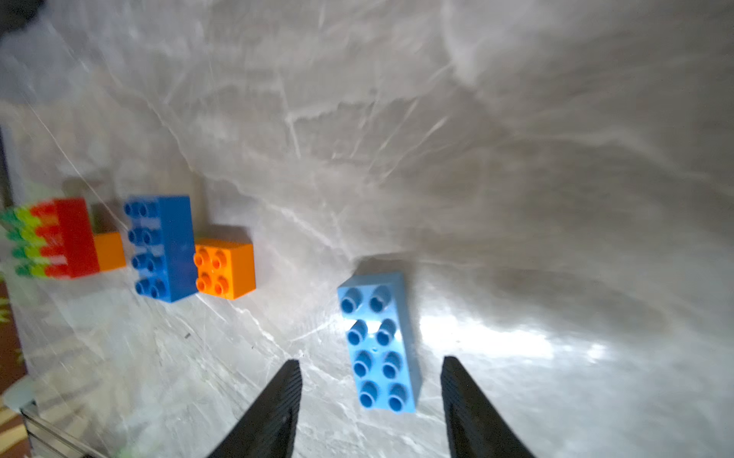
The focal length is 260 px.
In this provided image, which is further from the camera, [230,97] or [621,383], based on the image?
[230,97]

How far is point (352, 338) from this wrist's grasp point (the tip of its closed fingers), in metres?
0.042

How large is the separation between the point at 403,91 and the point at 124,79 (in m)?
0.237

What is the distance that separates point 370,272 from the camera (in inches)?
5.90

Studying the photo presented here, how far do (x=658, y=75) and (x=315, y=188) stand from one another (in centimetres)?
15.3

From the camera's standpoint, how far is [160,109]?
198 millimetres

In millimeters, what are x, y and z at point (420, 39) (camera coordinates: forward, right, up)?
(122, 26, 83)

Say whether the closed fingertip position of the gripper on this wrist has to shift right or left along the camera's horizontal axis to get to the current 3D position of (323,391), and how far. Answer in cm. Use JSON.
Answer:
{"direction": "left", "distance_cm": 2.9}

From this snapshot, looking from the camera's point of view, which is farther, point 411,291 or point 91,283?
point 91,283

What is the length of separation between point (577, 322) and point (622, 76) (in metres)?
0.094

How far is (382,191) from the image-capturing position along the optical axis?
0.140m

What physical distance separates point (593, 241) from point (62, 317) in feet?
1.742

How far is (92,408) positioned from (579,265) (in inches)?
20.67

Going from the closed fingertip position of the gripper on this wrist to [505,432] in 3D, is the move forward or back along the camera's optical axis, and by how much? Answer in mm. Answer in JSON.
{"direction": "back", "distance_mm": 32}

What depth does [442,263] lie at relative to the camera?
13.3 cm

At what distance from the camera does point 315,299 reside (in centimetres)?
16.8

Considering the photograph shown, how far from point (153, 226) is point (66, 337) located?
1.059ft

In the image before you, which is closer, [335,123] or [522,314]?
[522,314]

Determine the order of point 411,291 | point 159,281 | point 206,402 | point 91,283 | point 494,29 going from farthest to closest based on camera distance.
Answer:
1. point 91,283
2. point 206,402
3. point 159,281
4. point 411,291
5. point 494,29

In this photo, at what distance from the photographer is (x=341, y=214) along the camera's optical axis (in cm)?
15.1

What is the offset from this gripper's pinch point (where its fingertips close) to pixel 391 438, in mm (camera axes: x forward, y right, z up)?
(65, 16, -72)

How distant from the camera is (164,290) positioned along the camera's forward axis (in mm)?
166

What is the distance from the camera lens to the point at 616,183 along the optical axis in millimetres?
103

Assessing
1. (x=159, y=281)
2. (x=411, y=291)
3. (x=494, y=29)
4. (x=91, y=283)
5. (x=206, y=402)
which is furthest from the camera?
(x=91, y=283)

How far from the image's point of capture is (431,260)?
135 millimetres

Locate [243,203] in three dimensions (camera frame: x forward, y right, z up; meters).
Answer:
(0.179, -0.085, 0.016)

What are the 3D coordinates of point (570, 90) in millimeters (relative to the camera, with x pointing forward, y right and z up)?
(104, 83, 52)
